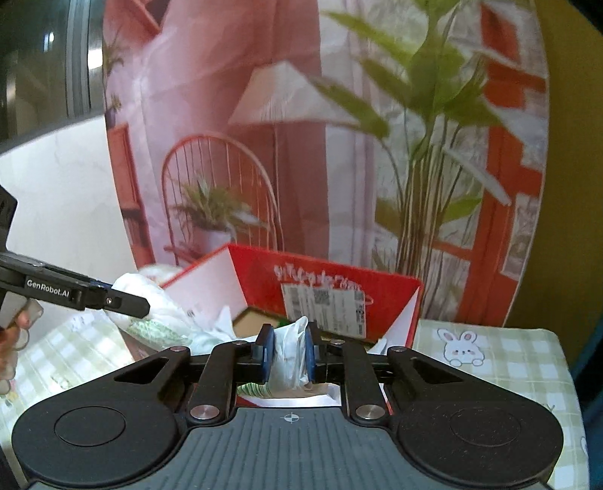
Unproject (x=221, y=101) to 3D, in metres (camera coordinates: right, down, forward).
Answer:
(-0.146, -0.358, 0.538)

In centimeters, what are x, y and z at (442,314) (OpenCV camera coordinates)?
(30.1, 10.1, 48.1)

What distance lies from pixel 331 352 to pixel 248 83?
0.57 meters

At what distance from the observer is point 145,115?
67.7cm

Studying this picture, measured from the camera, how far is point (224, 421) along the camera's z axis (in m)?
0.05

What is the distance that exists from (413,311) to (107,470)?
29.3cm

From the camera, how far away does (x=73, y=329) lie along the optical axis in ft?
1.49

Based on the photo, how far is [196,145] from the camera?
24.84 inches

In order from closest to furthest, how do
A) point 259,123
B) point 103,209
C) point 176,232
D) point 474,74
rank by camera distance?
point 474,74 → point 259,123 → point 176,232 → point 103,209

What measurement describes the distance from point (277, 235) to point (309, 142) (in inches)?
8.75

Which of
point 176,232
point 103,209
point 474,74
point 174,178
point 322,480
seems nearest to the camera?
point 322,480

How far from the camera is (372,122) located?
415 millimetres

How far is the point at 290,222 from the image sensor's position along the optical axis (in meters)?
0.59

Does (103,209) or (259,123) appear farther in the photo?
(103,209)

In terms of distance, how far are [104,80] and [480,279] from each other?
4.209 ft

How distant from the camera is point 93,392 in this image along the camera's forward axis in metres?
0.05

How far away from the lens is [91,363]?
1.236 feet

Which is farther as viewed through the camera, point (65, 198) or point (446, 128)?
point (65, 198)

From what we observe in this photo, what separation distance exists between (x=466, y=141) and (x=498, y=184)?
3.40 inches

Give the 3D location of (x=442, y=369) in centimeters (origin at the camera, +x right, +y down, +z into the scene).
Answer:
(4.7, 3.2, 7.2)

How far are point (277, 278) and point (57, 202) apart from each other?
1081mm

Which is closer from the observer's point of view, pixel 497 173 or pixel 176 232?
pixel 497 173

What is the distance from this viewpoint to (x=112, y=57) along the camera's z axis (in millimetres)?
643
